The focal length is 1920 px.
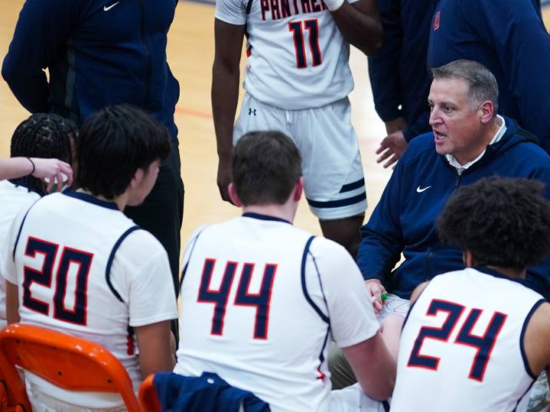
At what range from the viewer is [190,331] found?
5267 millimetres

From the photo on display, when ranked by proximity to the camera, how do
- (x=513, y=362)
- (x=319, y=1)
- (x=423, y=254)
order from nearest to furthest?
(x=513, y=362) → (x=423, y=254) → (x=319, y=1)

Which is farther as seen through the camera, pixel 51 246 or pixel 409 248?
pixel 409 248

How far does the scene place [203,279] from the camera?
5251mm

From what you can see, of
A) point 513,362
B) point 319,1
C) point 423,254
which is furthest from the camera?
point 319,1

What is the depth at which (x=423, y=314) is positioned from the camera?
5.11 m

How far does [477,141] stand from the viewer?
22.9 ft

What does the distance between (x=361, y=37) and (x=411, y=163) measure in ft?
5.40

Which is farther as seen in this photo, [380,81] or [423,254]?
[380,81]

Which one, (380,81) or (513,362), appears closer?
(513,362)

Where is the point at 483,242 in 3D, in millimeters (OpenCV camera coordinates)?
(557, 98, 5127)

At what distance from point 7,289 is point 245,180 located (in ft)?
3.45

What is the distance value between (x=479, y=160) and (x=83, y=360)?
7.25ft

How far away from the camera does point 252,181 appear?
17.3 feet

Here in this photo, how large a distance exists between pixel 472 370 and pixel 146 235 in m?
1.15

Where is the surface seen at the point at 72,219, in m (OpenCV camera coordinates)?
(-0.59, 0.04, 5.58)

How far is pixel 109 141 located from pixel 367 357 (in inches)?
39.7

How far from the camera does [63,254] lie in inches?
217

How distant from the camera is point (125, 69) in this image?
25.7 ft

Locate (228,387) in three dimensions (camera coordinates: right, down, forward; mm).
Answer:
(-122, 474, 5028)

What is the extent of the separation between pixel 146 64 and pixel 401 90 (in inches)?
80.9

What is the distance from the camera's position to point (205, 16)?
22.0m

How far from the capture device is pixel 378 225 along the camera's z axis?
7.53 metres
